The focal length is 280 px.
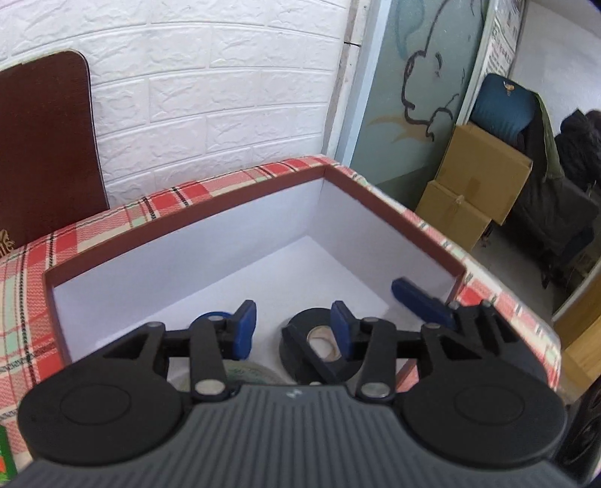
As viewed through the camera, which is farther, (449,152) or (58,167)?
(449,152)

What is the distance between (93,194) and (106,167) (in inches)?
1.59

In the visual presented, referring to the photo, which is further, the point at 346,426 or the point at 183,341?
the point at 183,341

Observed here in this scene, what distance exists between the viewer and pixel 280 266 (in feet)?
0.949

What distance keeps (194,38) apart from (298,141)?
0.292 m

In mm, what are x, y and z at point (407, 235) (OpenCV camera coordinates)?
(100, -7, 228)

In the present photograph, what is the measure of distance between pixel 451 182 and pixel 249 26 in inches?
37.07

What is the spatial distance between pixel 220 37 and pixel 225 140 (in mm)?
168

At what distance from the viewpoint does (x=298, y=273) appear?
288mm

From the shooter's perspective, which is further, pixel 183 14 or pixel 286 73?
pixel 286 73

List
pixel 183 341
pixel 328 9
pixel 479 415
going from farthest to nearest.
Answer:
pixel 328 9 → pixel 183 341 → pixel 479 415

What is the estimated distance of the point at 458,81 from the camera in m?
0.809

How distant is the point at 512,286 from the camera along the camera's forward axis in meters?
1.033

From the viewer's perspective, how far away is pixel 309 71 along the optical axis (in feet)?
1.424

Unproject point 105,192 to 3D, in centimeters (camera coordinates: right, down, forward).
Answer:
(-24.3, -6.5, 30.4)

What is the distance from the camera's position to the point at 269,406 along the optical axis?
5.4 cm

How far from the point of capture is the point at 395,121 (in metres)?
0.689

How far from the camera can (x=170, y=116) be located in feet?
1.084

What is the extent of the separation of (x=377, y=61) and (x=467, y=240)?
79.6 cm

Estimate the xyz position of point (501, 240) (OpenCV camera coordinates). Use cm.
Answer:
(122.1, -1.6, 129.7)

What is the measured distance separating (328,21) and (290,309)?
0.475 m

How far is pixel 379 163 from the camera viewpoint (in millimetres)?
764

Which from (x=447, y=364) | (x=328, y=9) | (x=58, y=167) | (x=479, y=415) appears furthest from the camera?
(x=328, y=9)
